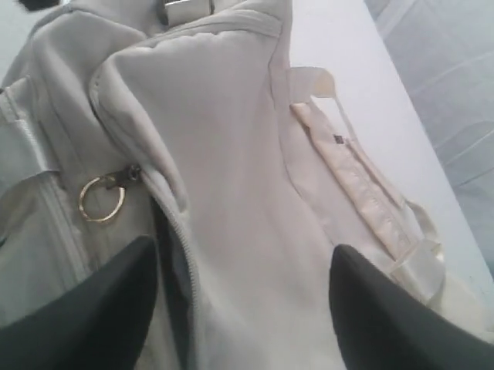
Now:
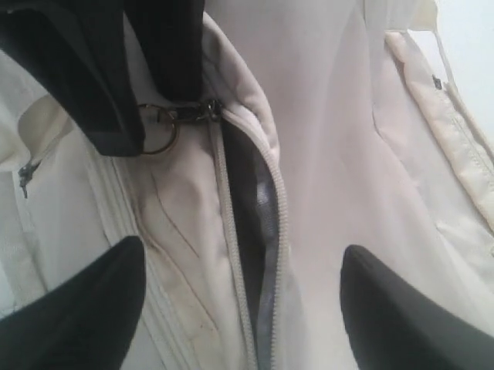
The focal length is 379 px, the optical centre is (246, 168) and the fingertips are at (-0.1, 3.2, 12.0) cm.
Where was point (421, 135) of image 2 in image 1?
[328, 182]
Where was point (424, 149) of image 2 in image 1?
[332, 193]
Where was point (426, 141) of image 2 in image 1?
[333, 187]
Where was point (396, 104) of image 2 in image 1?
[306, 160]
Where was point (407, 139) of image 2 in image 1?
[316, 188]
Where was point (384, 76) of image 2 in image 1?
[293, 139]
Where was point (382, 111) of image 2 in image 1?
[293, 166]
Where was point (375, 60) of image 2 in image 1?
[283, 128]
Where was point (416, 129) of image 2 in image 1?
[323, 178]
